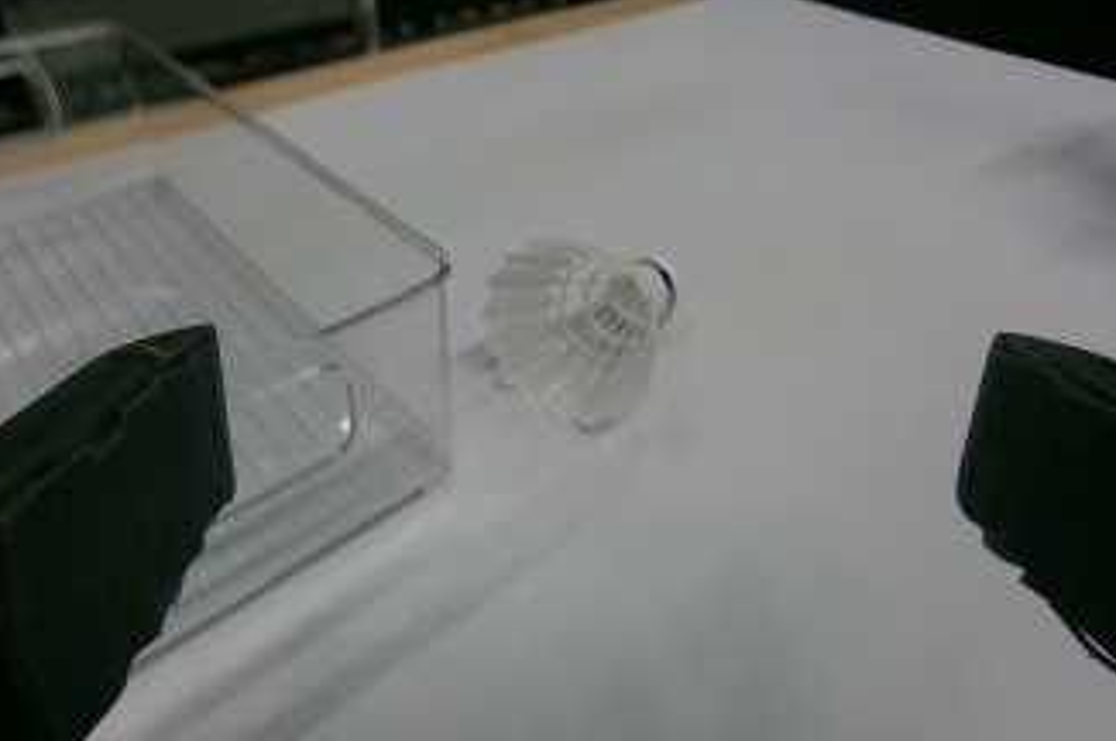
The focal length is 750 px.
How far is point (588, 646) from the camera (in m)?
0.192
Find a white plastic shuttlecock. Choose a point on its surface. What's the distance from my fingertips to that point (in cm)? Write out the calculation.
Where the fingertips would meet: pixel (592, 343), depth ≈ 11.2 cm
White plastic shuttlecock: pixel (578, 307), depth ≈ 29.0 cm
Ahead = object depth - fingertip depth = 29.0 - 11.2 = 17.8 cm
Right of the fingertips ≈ 1.1 cm
Down from the fingertips ≈ -1.1 cm
Total distance = sqrt(ahead^2 + right^2 + down^2) = sqrt(17.8^2 + 1.1^2 + (-1.1)^2) = 17.9 cm
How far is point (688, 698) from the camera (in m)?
0.183
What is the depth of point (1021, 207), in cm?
38.7
